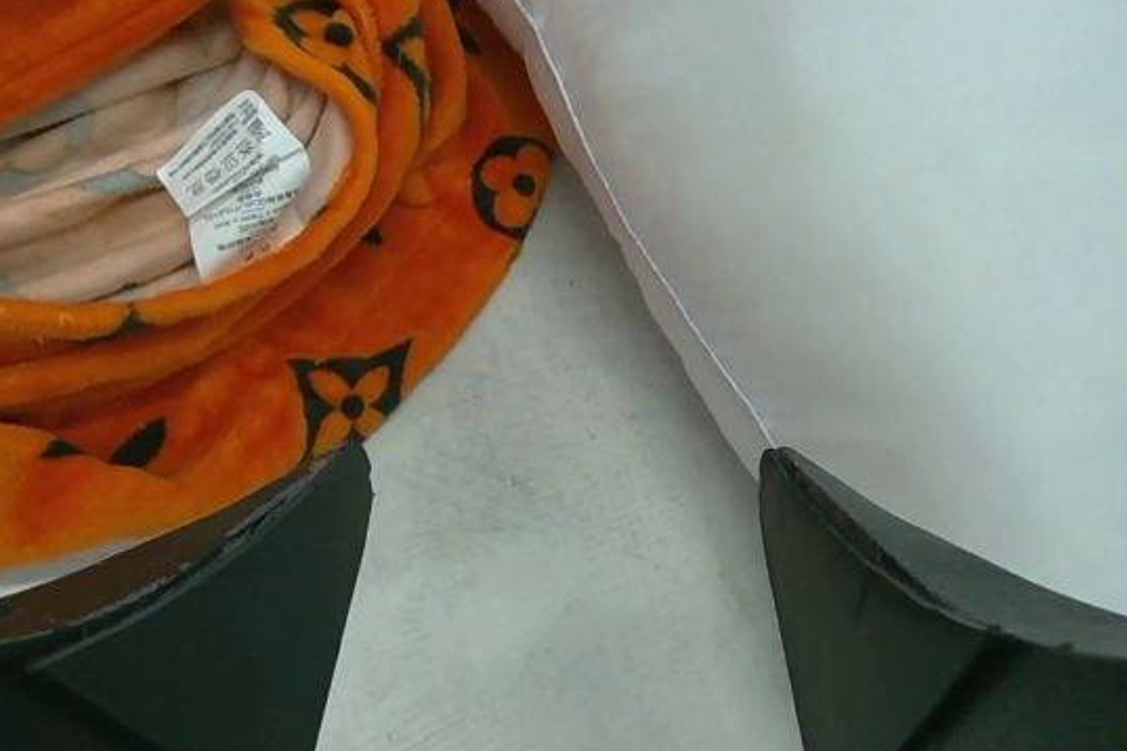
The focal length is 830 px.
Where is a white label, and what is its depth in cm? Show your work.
Position in the image: (244, 149)
Edge pixels: (185, 213), (285, 126)
Apparent size = √((285 − 185)² + (213 − 126)²) = 133 px
Physical size ≈ 4.8 cm
Depth = focal length × physical size / apparent size = 830 × 4.8 / 133 = 30.0 cm
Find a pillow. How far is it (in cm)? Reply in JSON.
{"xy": [916, 185], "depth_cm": 27.6}
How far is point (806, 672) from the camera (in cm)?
12.0
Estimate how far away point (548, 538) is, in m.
0.38
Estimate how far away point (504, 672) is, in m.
0.35
